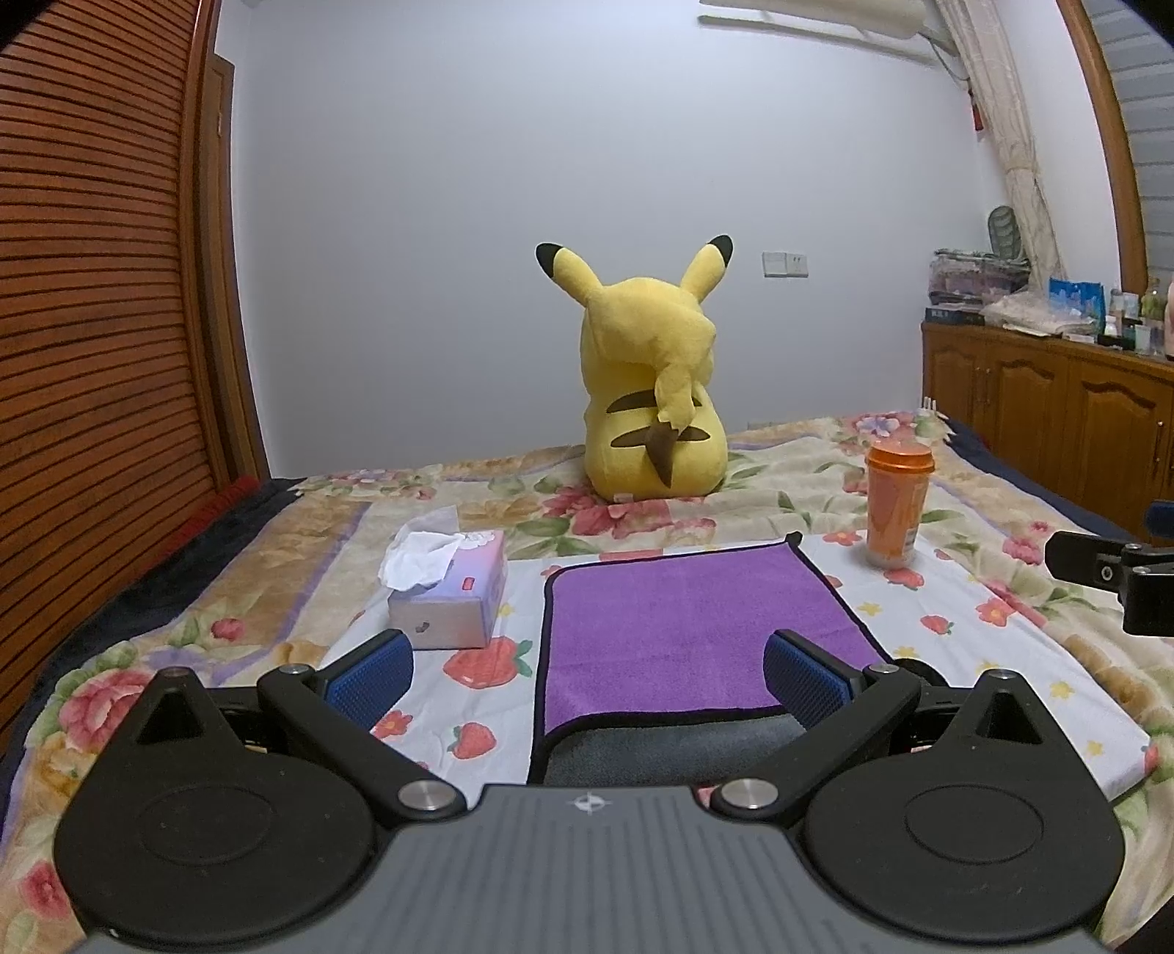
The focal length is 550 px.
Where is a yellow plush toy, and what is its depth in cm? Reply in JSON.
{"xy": [646, 346], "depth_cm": 77.6}
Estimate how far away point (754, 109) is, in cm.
148.8
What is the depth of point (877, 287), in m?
1.714
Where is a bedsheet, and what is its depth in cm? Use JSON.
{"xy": [295, 588], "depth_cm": 61.9}
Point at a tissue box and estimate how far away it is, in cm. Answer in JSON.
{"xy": [450, 614], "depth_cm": 47.3}
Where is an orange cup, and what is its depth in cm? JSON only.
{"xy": [899, 465], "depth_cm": 50.9}
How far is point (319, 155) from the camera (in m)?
1.453
